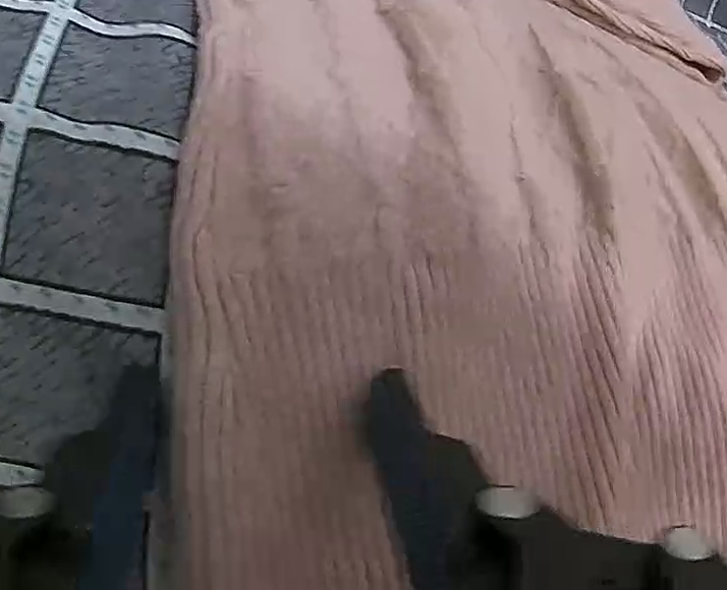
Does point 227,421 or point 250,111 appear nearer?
point 227,421

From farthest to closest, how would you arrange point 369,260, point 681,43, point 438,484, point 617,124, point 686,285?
point 681,43 → point 617,124 → point 686,285 → point 369,260 → point 438,484

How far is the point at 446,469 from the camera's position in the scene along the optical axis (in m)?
0.10

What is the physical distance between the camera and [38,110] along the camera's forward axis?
0.12 m

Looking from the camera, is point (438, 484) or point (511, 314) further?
point (511, 314)

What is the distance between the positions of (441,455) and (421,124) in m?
0.10

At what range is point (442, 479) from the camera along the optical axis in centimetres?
9.4

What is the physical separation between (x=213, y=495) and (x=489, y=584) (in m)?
0.06

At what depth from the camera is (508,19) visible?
0.761ft

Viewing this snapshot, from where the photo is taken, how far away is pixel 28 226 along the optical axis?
11.5cm

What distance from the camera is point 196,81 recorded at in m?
0.14

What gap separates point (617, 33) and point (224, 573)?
33.3cm

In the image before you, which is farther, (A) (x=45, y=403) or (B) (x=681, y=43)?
(B) (x=681, y=43)

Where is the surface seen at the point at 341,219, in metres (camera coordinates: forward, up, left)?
(0.141, 0.017, 0.005)

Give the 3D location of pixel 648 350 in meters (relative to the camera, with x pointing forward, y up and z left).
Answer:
(0.151, -0.016, -0.074)

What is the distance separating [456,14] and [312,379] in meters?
0.15

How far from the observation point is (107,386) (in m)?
0.11

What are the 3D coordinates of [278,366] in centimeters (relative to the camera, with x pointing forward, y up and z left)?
(12.4, -1.4, 1.7)

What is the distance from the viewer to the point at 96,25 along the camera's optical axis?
0.14 meters

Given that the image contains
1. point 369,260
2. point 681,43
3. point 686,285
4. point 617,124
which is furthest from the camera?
point 681,43

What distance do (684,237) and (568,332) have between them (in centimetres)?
6.5

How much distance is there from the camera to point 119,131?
5.15 inches
